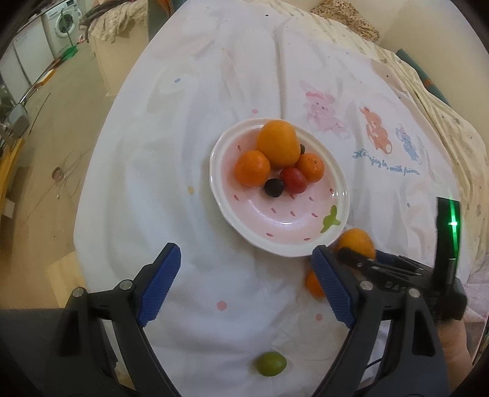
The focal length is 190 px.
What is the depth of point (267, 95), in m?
0.302
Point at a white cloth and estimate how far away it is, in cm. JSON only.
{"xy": [213, 91], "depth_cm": 26.5}
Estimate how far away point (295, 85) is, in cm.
33.5
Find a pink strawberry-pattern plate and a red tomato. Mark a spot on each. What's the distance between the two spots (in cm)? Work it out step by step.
Pink strawberry-pattern plate: pixel (305, 220), depth ≈ 24.1 cm
Red tomato: pixel (293, 180), depth ≈ 23.3 cm
Gap across the image ≈ 5.6 cm
Depth gap = 24.1 - 23.3 = 0.8 cm
Distance = sqrt(gap across the image^2 + depth gap^2) = sqrt(5.6^2 + 0.8^2) = 5.7 cm
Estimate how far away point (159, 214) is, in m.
0.178
